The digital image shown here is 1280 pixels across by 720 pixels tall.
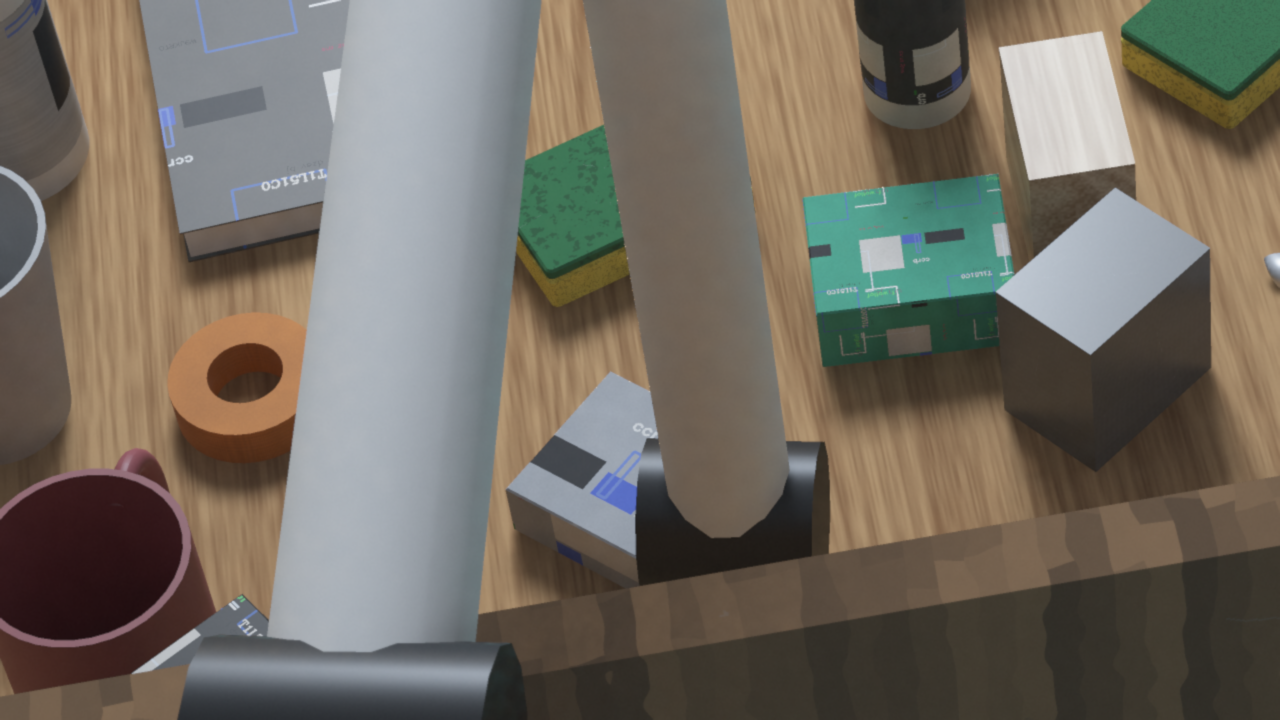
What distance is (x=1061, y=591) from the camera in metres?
0.992

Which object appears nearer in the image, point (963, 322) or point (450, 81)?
point (450, 81)

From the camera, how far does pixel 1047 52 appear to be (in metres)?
1.744

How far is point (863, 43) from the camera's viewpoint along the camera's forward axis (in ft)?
5.887

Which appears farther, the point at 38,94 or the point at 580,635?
the point at 38,94

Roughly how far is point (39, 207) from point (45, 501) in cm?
14.7

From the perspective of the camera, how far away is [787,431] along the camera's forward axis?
1721 millimetres

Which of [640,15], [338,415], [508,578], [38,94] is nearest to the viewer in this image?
[338,415]

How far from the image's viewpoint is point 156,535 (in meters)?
1.621

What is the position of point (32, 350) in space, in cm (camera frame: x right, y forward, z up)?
(-24.5, 170.9, 0.4)

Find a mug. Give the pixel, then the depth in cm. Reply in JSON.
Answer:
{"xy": [95, 575], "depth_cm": 164.7}

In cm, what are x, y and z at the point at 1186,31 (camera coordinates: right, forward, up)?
(23.2, 180.2, 14.0)

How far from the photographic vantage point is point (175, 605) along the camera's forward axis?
1565 mm

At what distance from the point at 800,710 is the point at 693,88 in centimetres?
36.2

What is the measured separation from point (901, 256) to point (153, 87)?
14.45 inches

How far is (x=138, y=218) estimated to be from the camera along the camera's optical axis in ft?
6.020

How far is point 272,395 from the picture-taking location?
68.44 inches

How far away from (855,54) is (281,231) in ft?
0.859
